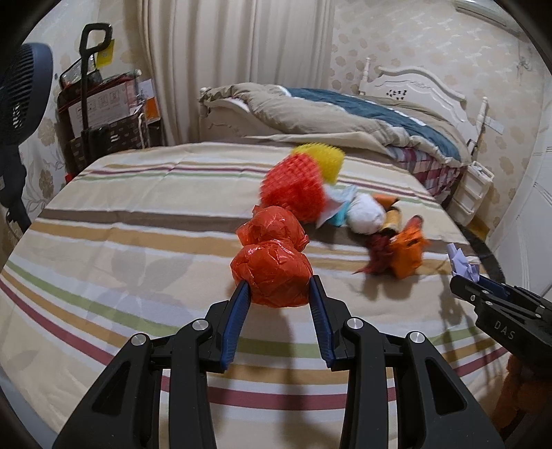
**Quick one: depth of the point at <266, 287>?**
The point at <266, 287> sits about 4.4 inches away.

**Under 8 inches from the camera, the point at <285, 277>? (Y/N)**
Y

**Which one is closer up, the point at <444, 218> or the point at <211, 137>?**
The point at <444, 218> is closest.

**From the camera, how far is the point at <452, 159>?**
About 36.3 inches from the camera.

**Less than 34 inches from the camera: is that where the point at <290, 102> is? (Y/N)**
Y

